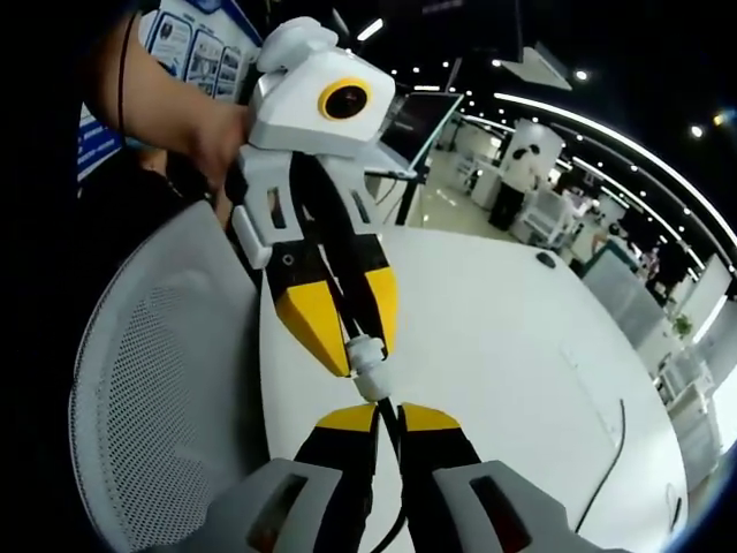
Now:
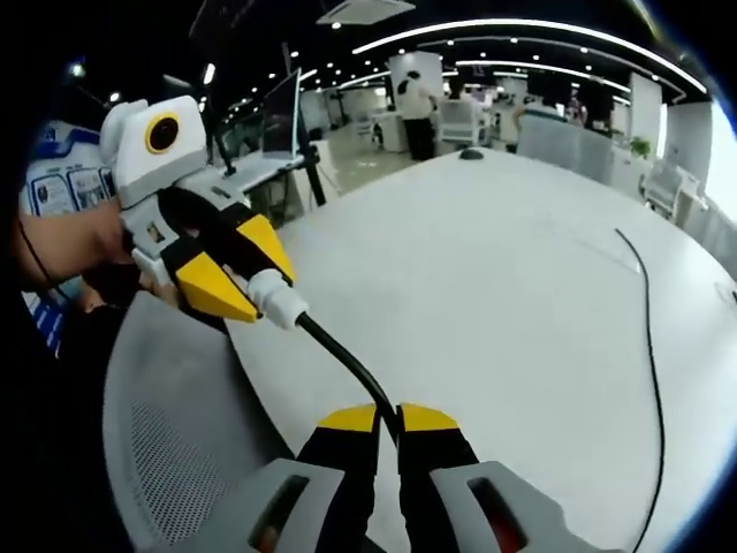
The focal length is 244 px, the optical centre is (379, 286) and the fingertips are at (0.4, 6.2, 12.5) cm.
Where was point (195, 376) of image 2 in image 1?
[212, 319]
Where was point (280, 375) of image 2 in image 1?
[287, 380]
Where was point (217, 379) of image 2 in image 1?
[229, 333]
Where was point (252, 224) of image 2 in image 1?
[381, 275]
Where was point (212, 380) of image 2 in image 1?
[224, 329]
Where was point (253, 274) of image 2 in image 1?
[361, 335]
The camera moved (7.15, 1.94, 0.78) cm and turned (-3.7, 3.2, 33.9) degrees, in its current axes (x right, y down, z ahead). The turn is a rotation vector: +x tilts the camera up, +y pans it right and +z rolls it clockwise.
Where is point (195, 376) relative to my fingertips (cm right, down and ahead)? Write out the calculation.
Same point in image 1: (212, 319)
Lens distortion: too large to triangulate
Depth: about 22.7 cm
Right of the camera: about -23.4 cm
Down from the camera: about 11.3 cm
Offset = (right, down, depth) - fingertips = (-23.4, 11.3, 22.7) - (0.4, 6.2, 12.5) = (-23.8, 5.1, 10.2) cm
Would closing now pinch that exact spot? no
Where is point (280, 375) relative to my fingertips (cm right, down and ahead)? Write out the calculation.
Same point in image 1: (287, 380)
Lens distortion: too large to triangulate
Depth: about 27.2 cm
Right of the camera: about -12.4 cm
Down from the camera: about 11.0 cm
Offset = (right, down, depth) - fingertips = (-12.4, 11.0, 27.2) - (0.4, 6.2, 12.5) = (-12.8, 4.8, 14.7) cm
Would closing now pinch that exact spot? no
